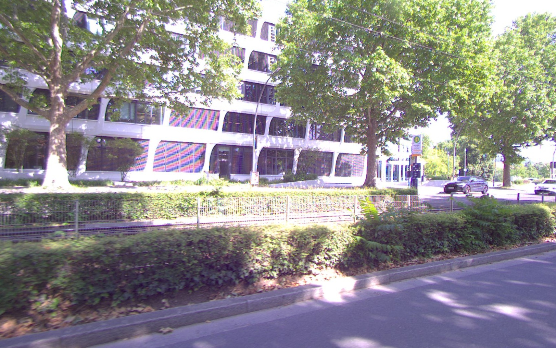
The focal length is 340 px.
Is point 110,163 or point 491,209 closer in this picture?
point 491,209

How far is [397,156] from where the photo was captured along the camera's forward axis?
7981 cm

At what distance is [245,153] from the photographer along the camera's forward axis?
38.2 meters

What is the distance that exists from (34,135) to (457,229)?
28439 mm

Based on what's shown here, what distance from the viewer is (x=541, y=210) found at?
898 centimetres

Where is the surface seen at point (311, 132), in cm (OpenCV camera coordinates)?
(429, -506, 4320)

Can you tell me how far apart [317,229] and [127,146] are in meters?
26.5

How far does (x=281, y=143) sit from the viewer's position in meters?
40.6

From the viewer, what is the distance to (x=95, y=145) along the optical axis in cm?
3027

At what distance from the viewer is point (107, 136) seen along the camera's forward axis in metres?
25.8

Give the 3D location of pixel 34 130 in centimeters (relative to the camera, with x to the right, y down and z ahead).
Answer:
(-1746, -300, 2361)

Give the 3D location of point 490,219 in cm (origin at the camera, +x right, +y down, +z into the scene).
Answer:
(470, 97, 765)

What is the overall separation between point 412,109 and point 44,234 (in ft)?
81.0

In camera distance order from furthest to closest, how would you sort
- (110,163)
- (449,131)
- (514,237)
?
(449,131) → (110,163) → (514,237)

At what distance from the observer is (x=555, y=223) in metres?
9.33

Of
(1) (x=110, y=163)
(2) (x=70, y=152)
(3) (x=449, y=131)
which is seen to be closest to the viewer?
(2) (x=70, y=152)

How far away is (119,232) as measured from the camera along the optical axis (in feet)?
26.2

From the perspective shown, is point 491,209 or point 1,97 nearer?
point 491,209

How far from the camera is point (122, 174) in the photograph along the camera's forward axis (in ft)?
89.7

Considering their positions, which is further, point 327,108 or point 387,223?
point 327,108

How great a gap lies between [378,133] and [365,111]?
248cm

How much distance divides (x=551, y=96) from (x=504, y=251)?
39965 mm

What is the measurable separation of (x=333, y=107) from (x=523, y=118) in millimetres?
22420
